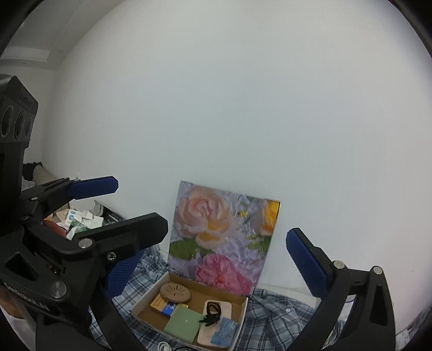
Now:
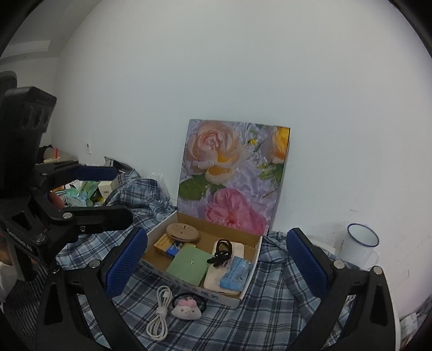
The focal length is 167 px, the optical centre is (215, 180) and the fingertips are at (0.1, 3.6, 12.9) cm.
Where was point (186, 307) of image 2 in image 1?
out of view
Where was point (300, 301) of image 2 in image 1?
[279, 350]
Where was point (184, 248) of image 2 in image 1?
[178, 308]
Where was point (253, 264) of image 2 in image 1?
[239, 323]
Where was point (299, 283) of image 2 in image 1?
[279, 336]
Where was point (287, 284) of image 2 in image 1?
[270, 337]
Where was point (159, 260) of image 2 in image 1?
[156, 320]
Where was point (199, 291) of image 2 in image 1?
[193, 346]
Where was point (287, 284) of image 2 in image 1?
[269, 337]
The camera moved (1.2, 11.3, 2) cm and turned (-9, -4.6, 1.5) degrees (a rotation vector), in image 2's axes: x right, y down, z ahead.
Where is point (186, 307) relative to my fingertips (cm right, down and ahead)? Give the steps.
Same point in image 1: out of view, so can't triangulate
Depth ≈ 20.3 cm
Right of the camera ≈ -4.5 cm
Down from the camera ≈ 19.9 cm
Offset = (right, down, depth) − fingertips = (-4.5, 19.9, 20.3) − (0.1, 3.6, 12.9) = (-4.6, 16.3, 7.4) cm
If I closed now, would that point be between the fingertips? no
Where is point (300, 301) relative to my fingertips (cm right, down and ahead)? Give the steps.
Same point in image 1: (279, 350)
Lens distortion: too large to triangulate
Depth ≈ 21.2 cm
Right of the camera ≈ 15.4 cm
Down from the camera ≈ 21.8 cm
Offset = (right, down, depth) − fingertips = (15.4, 21.8, 21.2) − (0.1, 3.6, 12.9) = (15.3, 18.2, 8.3) cm
If I closed now, would that point be between the fingertips? no
